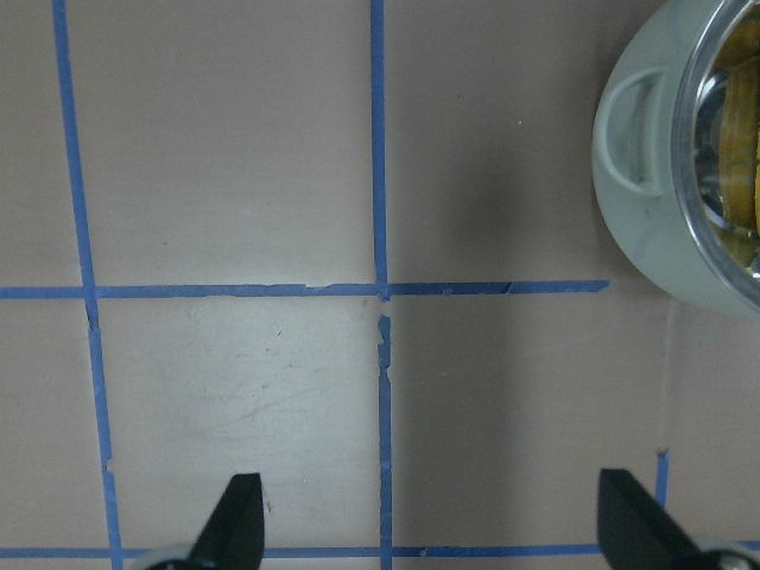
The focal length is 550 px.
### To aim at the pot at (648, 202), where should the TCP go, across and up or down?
right: 146 mm and up: 88 mm

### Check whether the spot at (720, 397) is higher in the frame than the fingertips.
yes

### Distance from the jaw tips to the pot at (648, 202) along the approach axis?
184 mm

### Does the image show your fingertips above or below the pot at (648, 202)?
below

